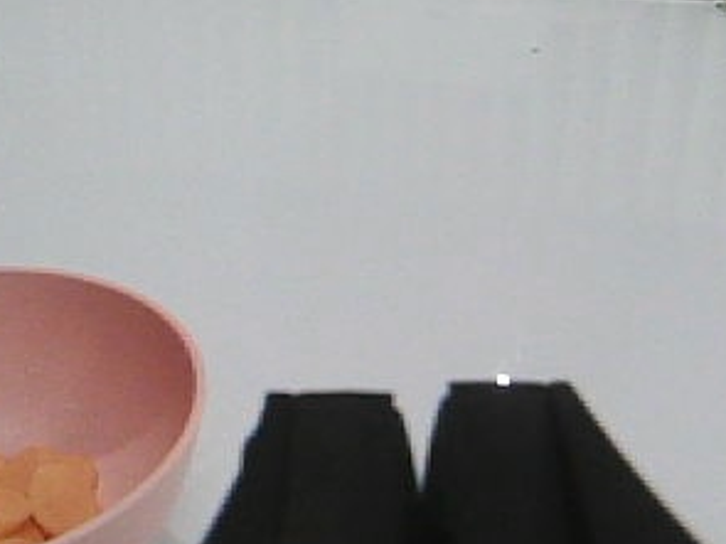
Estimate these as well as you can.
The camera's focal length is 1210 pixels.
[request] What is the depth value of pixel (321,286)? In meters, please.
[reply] Looks like 0.496 m.
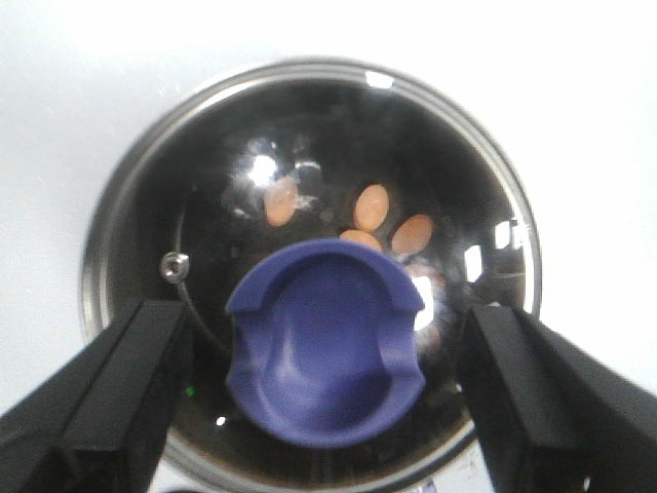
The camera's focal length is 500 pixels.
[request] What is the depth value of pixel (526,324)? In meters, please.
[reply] Looks like 0.098 m.
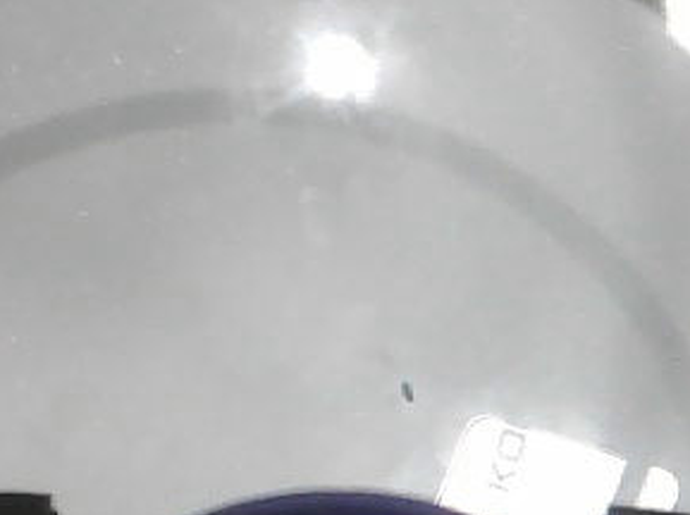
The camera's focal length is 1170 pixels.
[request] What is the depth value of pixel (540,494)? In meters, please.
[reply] Looks like 0.198 m.
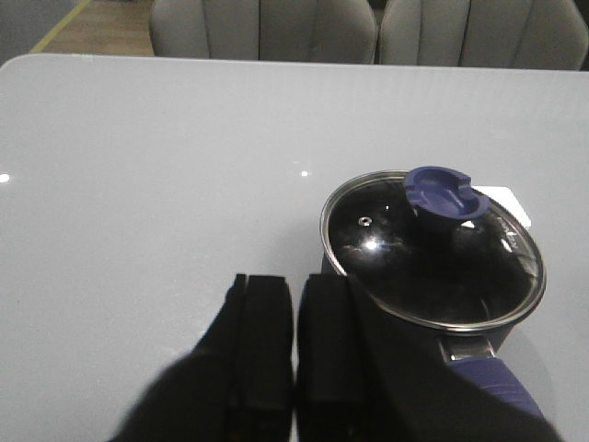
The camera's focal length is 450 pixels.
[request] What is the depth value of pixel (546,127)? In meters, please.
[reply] Looks like 0.698 m.
